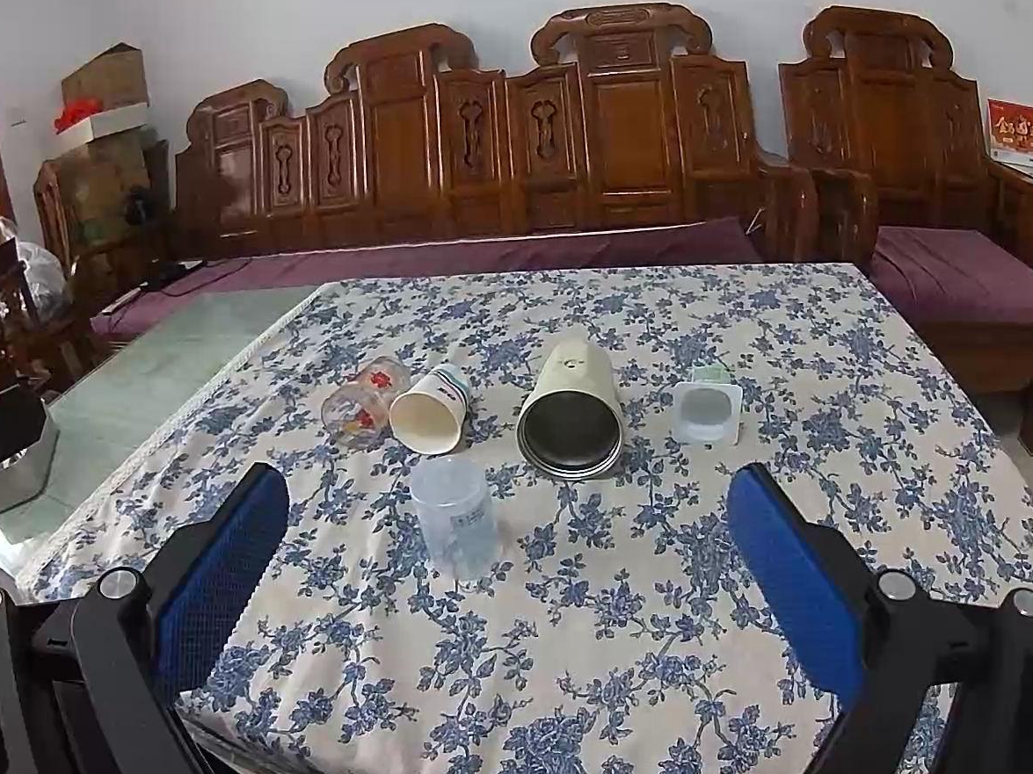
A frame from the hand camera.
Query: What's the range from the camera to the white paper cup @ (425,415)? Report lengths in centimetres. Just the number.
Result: 51.2
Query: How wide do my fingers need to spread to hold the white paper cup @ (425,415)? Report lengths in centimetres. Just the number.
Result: 8.7
